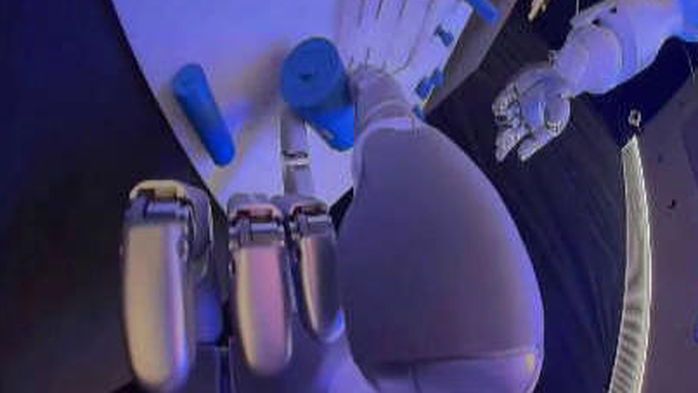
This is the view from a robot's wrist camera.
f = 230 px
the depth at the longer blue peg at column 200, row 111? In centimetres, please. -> 8.4 cm
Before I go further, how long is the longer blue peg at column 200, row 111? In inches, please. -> 1.7 in
